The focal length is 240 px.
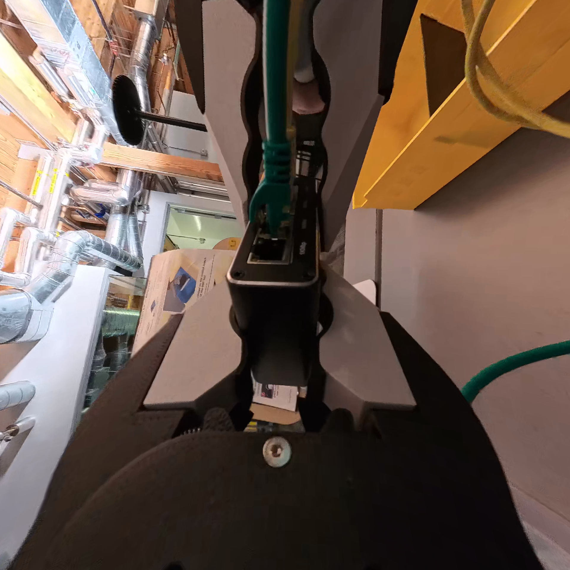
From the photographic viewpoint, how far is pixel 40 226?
2235 mm

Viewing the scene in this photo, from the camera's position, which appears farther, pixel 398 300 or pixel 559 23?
pixel 398 300

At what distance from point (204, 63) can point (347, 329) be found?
127 millimetres

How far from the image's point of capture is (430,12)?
305 millimetres

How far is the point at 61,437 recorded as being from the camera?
2219 millimetres

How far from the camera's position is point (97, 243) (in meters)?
2.555

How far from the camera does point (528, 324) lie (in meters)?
0.221

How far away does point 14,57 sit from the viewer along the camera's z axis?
72.24 inches

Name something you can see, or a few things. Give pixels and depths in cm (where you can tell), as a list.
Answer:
- grey table (462,277): 29.4 cm
- yellow bin (432,139): 25.7 cm
- black switch (271,308): 7.6 cm
- thin green cord (508,361)

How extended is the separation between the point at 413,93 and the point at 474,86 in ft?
0.941

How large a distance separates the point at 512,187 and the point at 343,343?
0.303m

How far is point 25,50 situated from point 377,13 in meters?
4.151

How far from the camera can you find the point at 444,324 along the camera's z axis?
31.0 centimetres

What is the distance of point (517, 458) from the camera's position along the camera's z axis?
21.6 cm

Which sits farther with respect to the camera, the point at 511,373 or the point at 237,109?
the point at 511,373

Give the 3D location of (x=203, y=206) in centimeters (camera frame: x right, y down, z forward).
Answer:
(-141.1, -137.0, 415.5)

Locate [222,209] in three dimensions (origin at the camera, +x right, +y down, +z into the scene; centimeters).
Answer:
(-109.0, -132.4, 419.1)

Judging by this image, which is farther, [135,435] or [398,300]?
[398,300]
